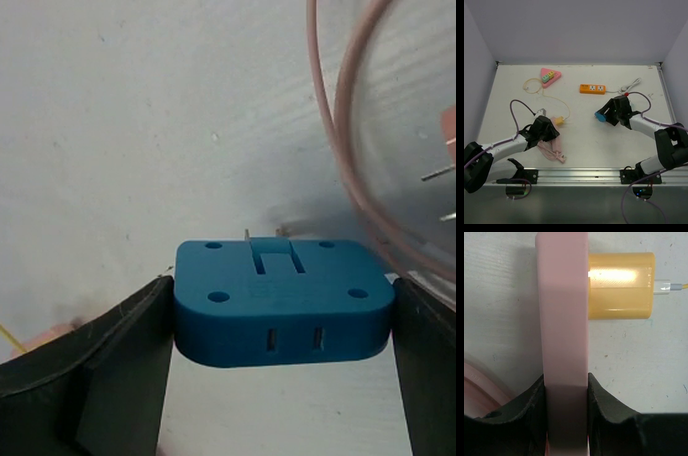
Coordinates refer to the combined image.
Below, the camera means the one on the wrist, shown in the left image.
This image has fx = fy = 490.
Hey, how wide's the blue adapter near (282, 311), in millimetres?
It measures about 58 mm.
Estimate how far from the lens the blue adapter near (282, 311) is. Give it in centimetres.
The blue adapter near (282, 311) sits about 12.0 cm away.
